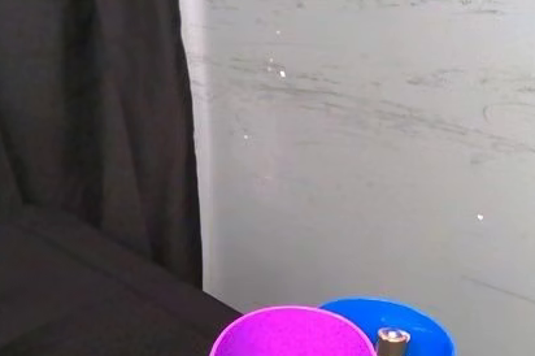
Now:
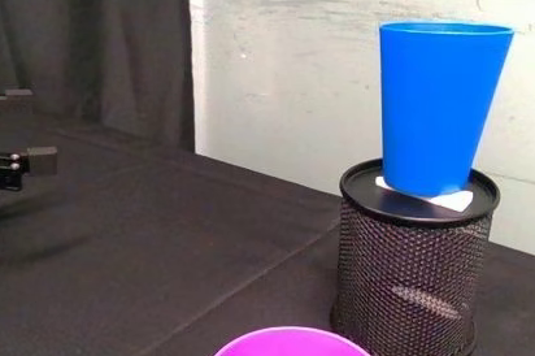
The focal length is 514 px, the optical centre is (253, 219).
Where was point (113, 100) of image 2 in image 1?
[114, 183]
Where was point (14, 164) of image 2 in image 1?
out of view
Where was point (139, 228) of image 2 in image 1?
out of view
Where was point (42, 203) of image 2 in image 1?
out of view
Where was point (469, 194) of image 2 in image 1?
out of view
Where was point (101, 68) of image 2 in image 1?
[101, 153]
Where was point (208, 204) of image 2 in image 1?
out of view
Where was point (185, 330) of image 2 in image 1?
out of view
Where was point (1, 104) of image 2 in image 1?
out of view
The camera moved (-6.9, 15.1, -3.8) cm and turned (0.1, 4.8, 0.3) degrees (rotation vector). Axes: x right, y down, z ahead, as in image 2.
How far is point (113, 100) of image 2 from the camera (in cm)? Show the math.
Same point in image 1: (114, 183)
Lens distortion: small
Without the rotation = (114, 183) rotated by (-0.1, -4.8, -0.3) degrees = (66, 184)
Shift in y = 184 - 100 = 84 px
Pixels from centre = 184 - 219 = -35 px
Depth = (focal length · move down - pixels from centre · move ahead) / shift = (514 · 15.1 - (-35) · (-3.8)) / 84 = (7761.4 - 133) / 84 = 7628.4 / 84 = 90.8 cm
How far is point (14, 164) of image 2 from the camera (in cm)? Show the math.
Same point in image 1: out of view, so can't triangulate
Depth ≈ 32.3 cm
